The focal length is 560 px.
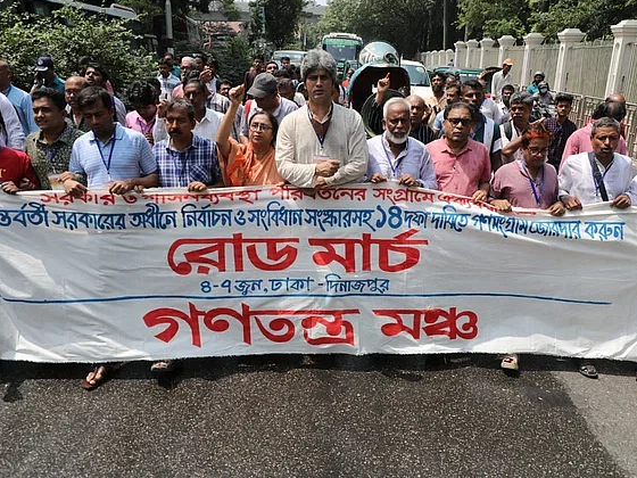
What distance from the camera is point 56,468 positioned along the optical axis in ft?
9.20

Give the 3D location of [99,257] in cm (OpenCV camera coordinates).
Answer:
(-138, 12, 357)

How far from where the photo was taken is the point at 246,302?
3.66m

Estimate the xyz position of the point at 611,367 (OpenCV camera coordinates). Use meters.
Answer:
(2.00, 0.87, 3.81)

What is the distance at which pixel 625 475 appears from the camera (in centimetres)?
275

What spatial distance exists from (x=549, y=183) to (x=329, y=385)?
1996 millimetres

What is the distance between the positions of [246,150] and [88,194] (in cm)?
107

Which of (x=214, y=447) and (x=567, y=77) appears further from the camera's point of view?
(x=567, y=77)

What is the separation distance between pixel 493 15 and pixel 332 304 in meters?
31.8

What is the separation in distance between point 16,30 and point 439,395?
9094mm

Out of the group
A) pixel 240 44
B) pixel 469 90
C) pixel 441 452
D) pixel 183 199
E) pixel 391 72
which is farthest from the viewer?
pixel 240 44

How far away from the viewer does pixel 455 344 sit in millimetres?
3761

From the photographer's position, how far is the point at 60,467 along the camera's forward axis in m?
2.81

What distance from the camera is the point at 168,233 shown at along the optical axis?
3.56 metres

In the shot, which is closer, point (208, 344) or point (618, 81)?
point (208, 344)

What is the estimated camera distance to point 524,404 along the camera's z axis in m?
3.33

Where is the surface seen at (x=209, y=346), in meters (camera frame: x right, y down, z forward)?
(-0.71, 0.71, 3.71)

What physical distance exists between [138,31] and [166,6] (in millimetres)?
3648

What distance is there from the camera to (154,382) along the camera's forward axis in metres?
3.58

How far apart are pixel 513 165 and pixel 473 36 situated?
4140 centimetres

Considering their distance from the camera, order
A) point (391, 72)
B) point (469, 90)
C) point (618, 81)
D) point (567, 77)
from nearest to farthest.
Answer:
point (469, 90) < point (391, 72) < point (618, 81) < point (567, 77)

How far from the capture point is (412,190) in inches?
141
